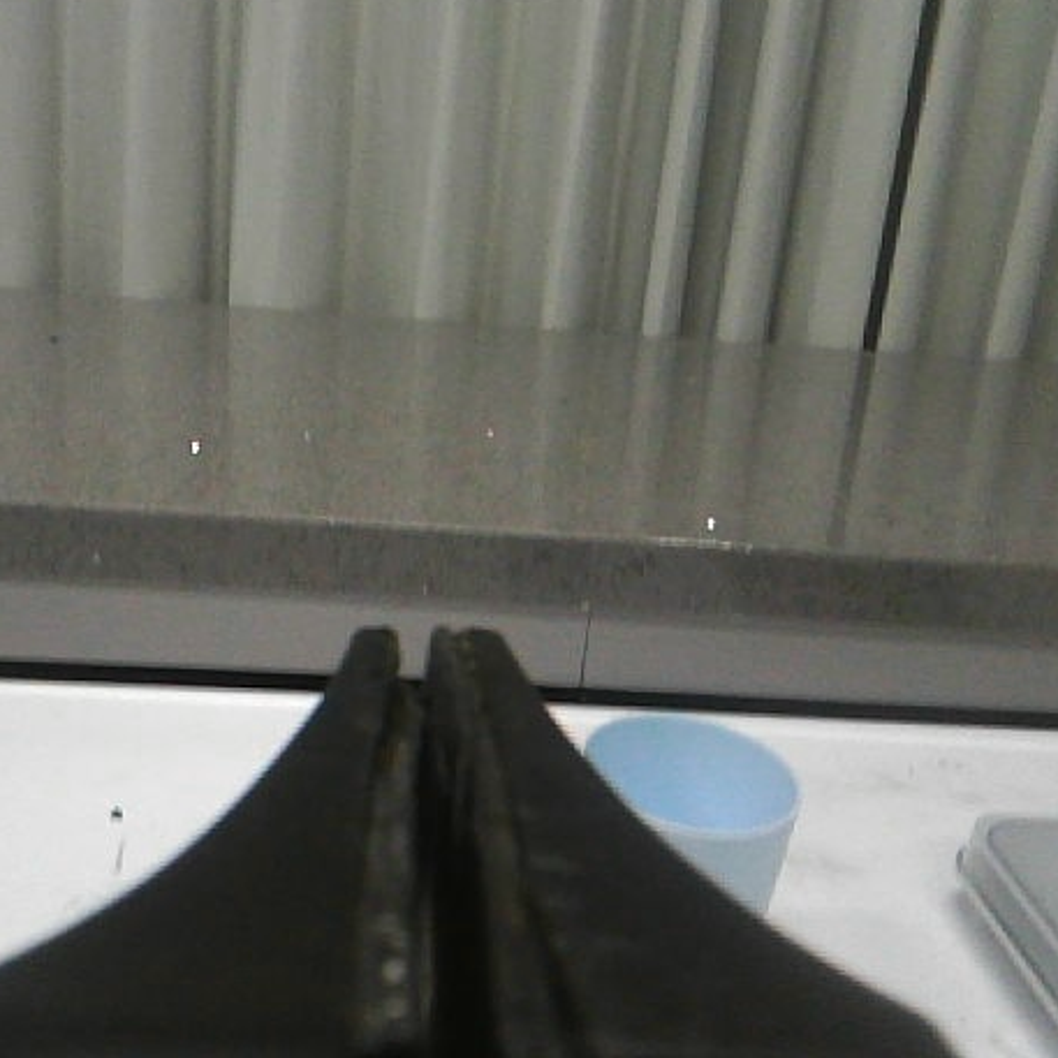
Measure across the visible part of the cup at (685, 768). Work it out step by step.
Physical size: about 7.6 cm
Opposite edges: (624, 718), (785, 850)
Size in pixels = sqrt((785 - 624)^2 + (850 - 718)^2) = 208 px
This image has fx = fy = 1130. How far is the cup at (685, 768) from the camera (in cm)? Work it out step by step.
Distance from the camera = focal length * physical size / size in pixels = 1130 * 7.6 / 208 = 41.3 cm
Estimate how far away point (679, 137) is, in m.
1.137
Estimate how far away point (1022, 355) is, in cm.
122.6
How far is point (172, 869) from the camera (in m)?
0.073
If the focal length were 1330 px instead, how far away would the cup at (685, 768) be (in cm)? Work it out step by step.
Distance from the camera = focal length * physical size / size in pixels = 1330 * 7.6 / 208 = 48.6 cm
